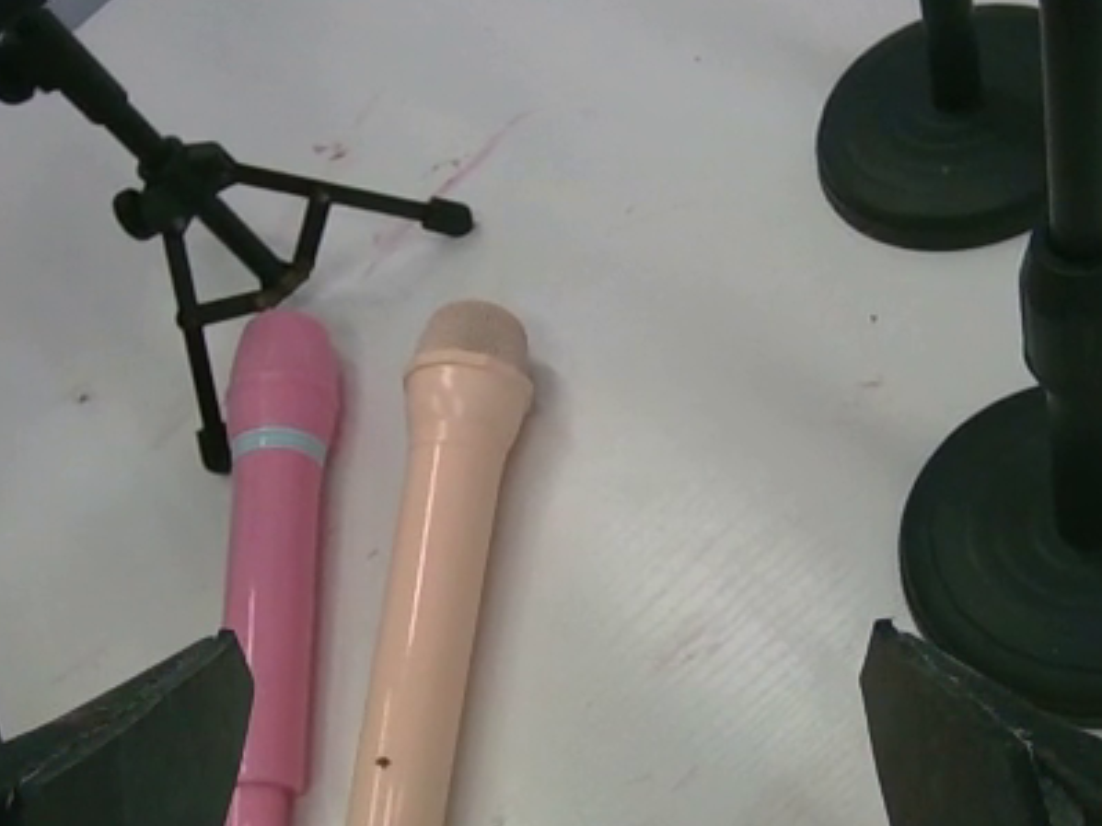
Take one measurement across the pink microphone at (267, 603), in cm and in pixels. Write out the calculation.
Physical size ≈ 3.3 cm
Edge pixels: (225, 603), (316, 604)
Size in pixels = √((316 − 225)² + (604 − 603)²) = 91 px
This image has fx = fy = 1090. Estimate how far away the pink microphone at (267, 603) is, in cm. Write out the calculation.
Depth = focal length × physical size ÷ size in pixels = 1090 × 3.3 ÷ 91 = 39.5 cm
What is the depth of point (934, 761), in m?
0.121
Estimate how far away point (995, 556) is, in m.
0.322
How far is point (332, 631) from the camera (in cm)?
42.2
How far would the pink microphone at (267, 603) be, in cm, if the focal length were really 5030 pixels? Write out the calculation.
Depth = focal length × physical size ÷ size in pixels = 5030 × 3.3 ÷ 91 = 182.4 cm
